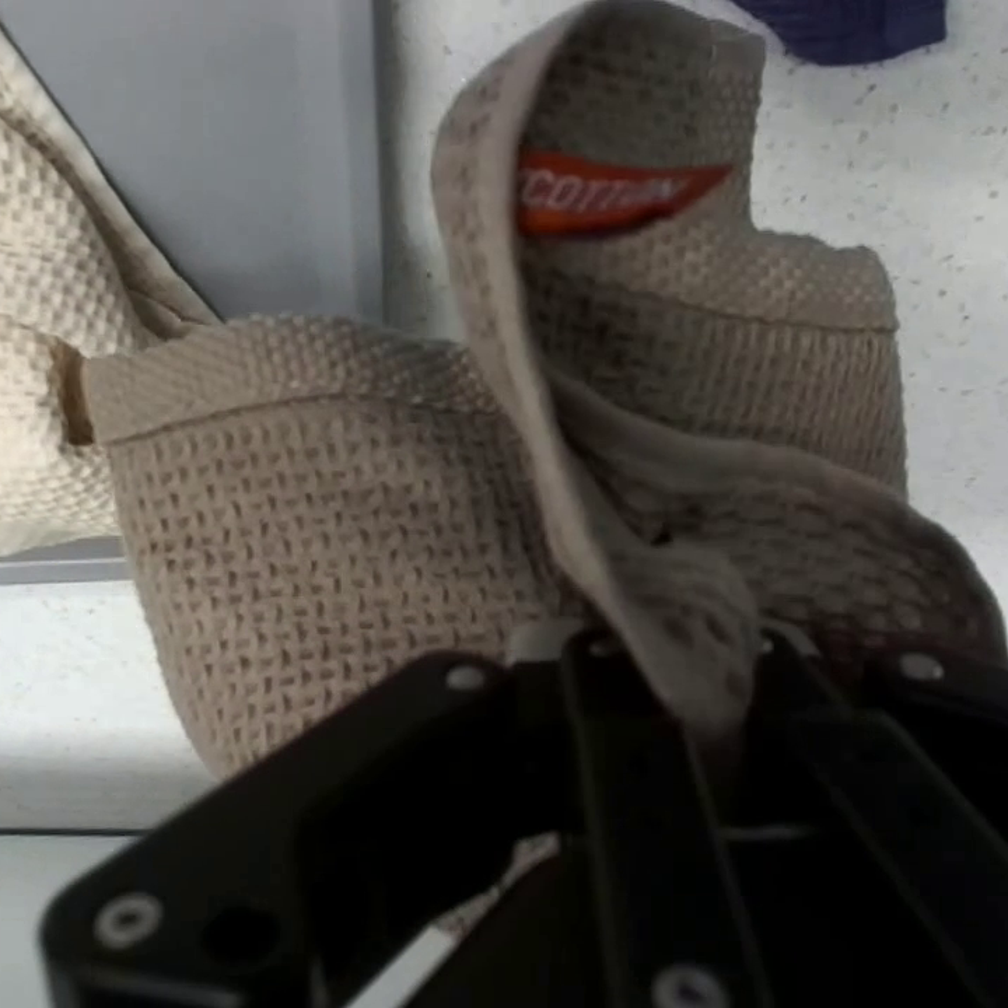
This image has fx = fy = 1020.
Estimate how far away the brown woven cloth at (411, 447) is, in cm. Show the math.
Physical span ≈ 12.9 cm
Edge pixels: (125, 533), (892, 303)
Apparent span = √((892 − 125)² + (533 − 303)²) = 801 px
Depth = focal length × physical span / apparent span = 1020 × 12.9 / 801 = 16.4 cm
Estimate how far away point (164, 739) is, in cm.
46.9
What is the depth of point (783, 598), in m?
0.151
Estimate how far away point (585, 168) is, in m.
0.154
